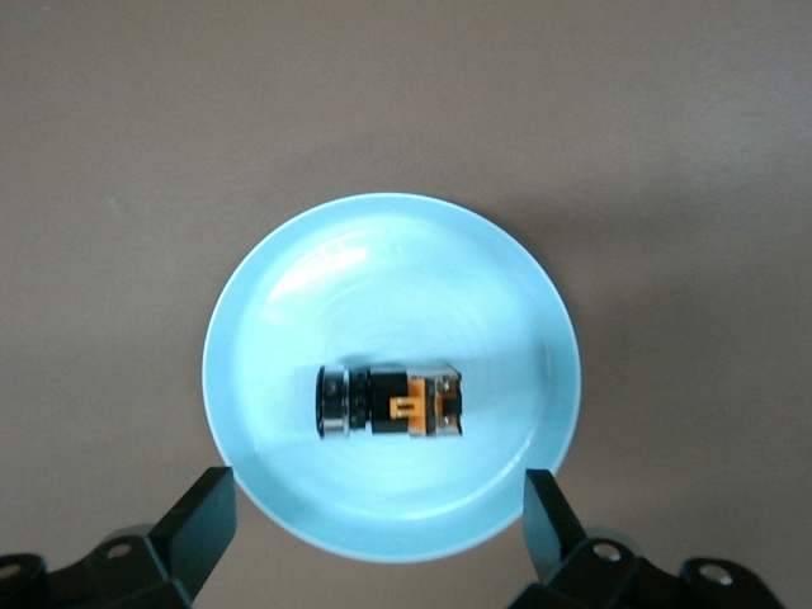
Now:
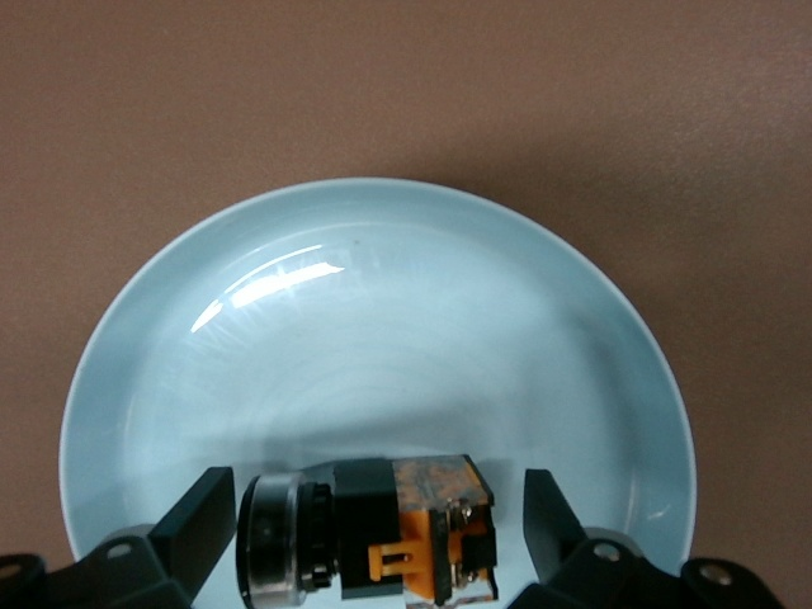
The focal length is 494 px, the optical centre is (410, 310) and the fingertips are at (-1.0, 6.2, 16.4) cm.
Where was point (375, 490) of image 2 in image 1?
[394, 371]
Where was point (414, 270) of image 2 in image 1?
[426, 255]
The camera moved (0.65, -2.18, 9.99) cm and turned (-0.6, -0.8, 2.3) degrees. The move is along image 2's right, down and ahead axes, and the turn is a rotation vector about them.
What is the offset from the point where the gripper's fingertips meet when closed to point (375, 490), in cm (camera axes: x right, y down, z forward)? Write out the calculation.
In image 1: (394, 371)
Lens distortion: small
Without the rotation = (394, 371) rotated by (0.6, 0.8, -2.3) degrees = (403, 366)
Parallax in y = 366 − 490 = -124 px
Pixels from centre = 366 − 310 = 56 px
Depth = (focal length × move down − pixels from centre × move ahead) ÷ parallax = (494 × (-2.18) − 56 × 9.99) ÷ (-124) = (-1076.92 − 559.44) ÷ (-124) = -1636.36 ÷ (-124) = 13.2 cm
Right of the camera = (x − centre x) × depth ÷ focal length = (375 − 410) × 13.2 ÷ 494 = -0.9 cm
Down from the camera = (y − centre y) × depth ÷ focal length = (490 − 310) × 13.2 ÷ 494 = 4.8 cm
From the fingertips = (right, down, depth) − fingertips = (-0.9, 4.8, 13.2) − (-1.0, 6.2, 16.4) = (0.1, -1.4, -3.2) cm
Between the fingers? maybe
